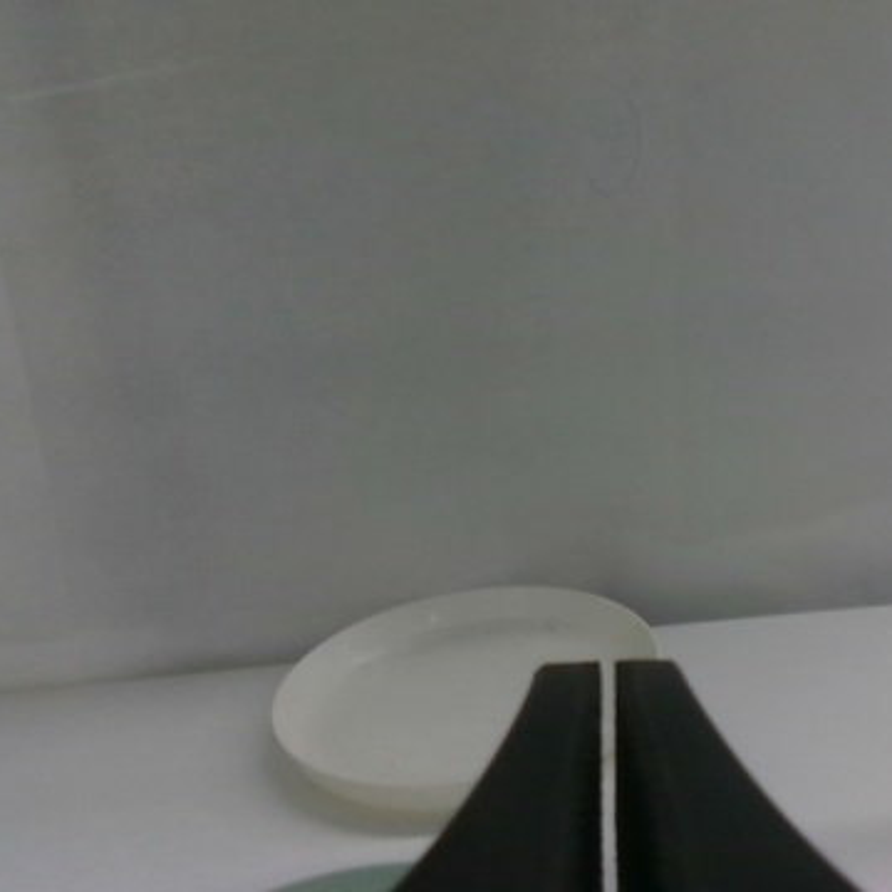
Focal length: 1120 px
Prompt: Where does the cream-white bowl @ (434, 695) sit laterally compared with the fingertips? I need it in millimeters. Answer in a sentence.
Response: Centering the tool tip on the cream-white bowl @ (434, 695) calls for a sideways translation of 72 millimeters to the left.

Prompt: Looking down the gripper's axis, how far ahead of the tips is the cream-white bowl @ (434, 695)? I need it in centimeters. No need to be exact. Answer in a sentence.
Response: The approach depth from the fingertips to the cream-white bowl @ (434, 695) is about 38 centimeters.

